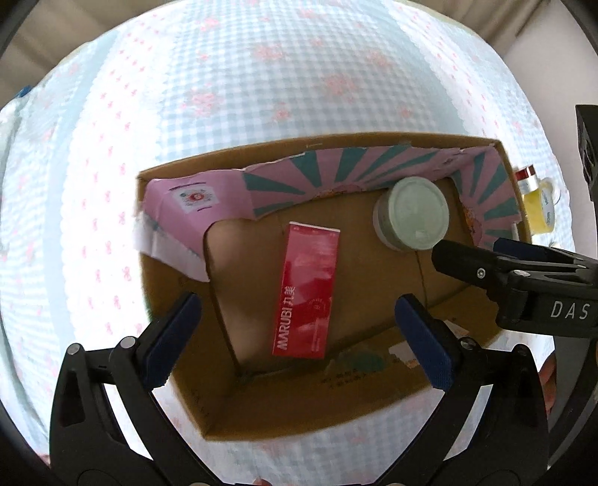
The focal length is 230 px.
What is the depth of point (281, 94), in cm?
22.2
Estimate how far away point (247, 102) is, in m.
0.216
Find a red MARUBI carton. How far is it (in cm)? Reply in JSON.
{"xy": [308, 292], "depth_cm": 15.6}
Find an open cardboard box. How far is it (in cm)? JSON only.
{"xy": [373, 403], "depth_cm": 10.5}
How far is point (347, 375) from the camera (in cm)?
14.3
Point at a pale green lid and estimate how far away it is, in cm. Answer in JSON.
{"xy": [413, 213], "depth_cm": 17.5}
